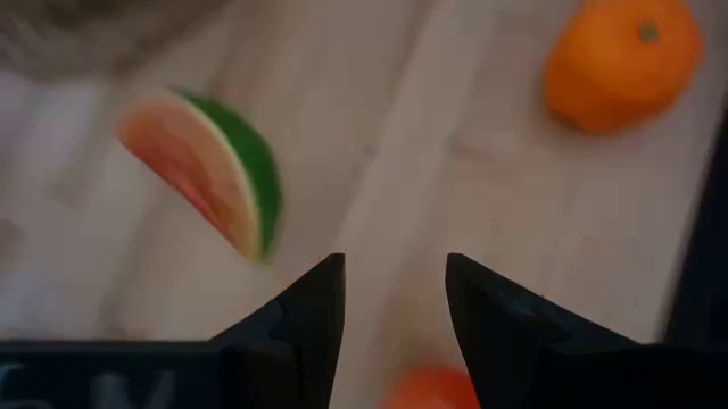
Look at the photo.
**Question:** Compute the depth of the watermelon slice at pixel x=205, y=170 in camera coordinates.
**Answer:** 23.5 cm

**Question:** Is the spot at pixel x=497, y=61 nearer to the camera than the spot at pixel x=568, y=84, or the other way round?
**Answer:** the spot at pixel x=568, y=84

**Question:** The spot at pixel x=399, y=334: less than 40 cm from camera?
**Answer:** yep

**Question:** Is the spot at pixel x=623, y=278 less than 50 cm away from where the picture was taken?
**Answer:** yep

